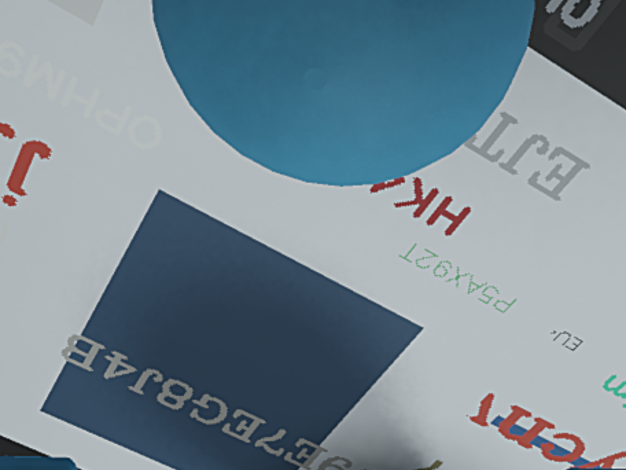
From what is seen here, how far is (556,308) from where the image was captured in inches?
8.77

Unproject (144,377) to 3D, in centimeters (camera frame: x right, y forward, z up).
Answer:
(-5.2, 26.5, -4.4)

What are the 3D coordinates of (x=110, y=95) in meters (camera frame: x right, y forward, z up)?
(-0.049, 0.207, 0.034)

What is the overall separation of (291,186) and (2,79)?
0.243 ft

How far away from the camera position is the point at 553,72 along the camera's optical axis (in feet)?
0.602

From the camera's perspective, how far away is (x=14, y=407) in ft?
0.927

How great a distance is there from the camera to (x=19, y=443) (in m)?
0.293

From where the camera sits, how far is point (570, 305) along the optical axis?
22.1cm

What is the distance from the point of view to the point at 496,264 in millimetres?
217

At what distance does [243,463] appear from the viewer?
282 mm

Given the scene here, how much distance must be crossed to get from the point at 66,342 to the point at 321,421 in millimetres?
82

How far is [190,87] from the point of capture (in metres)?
0.137

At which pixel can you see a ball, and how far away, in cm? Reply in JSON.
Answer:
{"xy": [343, 25], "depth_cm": 11.7}
